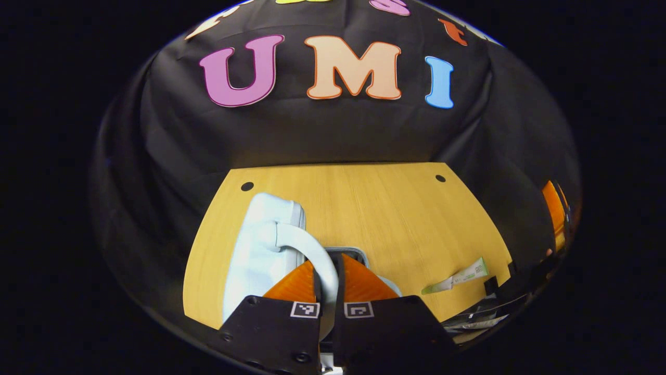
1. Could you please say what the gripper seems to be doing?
Grasping or reaching for a curved white part
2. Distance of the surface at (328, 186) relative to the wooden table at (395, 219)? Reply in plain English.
Roughly 259 mm.
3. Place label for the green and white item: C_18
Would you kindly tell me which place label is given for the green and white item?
The place label given for it is C_18.
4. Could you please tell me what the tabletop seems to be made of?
The tabletop seems to be made of light-coloured wood.
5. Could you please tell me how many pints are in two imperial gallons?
There are 16 imperial pints in two imperial gallons.
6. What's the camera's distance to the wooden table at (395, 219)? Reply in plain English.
The camera is 478 mm from the wooden table at (395, 219).
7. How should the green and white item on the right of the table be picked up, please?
Gently, without squeezing it hard
